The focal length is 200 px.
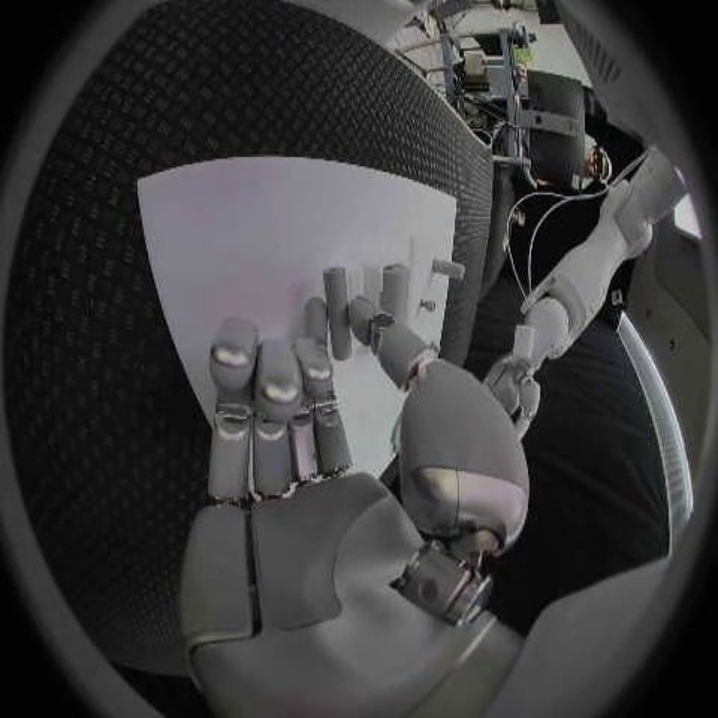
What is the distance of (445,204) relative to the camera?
0.810 ft

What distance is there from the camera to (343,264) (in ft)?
0.495

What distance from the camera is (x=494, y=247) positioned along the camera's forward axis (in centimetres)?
109.6

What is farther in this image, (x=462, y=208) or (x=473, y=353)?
(x=473, y=353)

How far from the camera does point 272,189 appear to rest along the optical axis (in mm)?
95

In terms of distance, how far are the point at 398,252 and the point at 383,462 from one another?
29.3cm

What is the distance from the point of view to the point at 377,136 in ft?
0.443

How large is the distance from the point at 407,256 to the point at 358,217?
0.085 m

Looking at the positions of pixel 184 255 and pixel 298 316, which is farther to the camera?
pixel 298 316

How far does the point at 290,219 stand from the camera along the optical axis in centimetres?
11.0

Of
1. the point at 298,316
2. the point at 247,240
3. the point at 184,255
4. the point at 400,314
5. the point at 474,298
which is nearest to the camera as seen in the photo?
the point at 184,255

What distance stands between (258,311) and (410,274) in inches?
6.86

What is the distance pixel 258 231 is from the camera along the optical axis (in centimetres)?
9.8

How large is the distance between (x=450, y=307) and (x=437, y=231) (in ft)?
0.589

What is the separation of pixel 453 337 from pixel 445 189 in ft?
1.031

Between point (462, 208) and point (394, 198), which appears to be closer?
point (394, 198)

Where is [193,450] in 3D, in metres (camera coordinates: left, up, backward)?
(0.108, -0.050, -0.104)

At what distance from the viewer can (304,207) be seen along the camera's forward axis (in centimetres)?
11.3

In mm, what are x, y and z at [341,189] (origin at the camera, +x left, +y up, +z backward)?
(9, 99, -128)

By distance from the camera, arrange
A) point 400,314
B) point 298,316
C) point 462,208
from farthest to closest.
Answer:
point 462,208
point 400,314
point 298,316

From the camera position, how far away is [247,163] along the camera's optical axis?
80 mm

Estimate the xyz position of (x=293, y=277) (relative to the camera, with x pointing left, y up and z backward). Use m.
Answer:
(0.040, 0.042, -0.125)

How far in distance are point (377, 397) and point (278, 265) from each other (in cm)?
18.2
